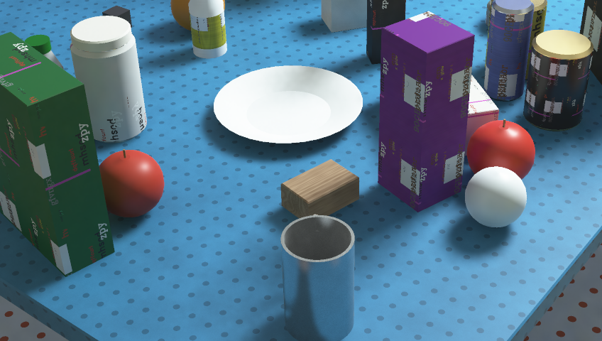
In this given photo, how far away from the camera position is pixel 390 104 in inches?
40.86

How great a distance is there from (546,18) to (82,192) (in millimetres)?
823

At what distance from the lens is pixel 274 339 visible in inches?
35.99

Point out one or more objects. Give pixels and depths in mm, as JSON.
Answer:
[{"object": "box", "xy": [424, 109], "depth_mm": 991}, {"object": "block", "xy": [320, 190], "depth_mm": 1053}]

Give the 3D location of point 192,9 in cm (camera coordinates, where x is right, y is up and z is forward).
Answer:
(-15.5, 23.0, 134.6)

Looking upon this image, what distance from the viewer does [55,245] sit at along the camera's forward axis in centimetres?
97.7

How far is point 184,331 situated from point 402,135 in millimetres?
321

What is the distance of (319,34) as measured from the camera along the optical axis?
1437 millimetres

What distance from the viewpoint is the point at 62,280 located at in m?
0.992

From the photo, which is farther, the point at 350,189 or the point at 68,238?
the point at 350,189

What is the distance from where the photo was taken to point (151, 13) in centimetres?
151.1

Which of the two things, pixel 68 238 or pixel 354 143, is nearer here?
pixel 68 238

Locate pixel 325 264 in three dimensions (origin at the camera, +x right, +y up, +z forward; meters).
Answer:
(0.022, -0.085, 0.847)

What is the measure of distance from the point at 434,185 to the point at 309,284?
0.263 metres

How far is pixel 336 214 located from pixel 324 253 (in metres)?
0.153

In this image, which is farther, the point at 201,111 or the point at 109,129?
the point at 201,111

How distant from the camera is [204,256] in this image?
40.06 inches

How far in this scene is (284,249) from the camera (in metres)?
0.861
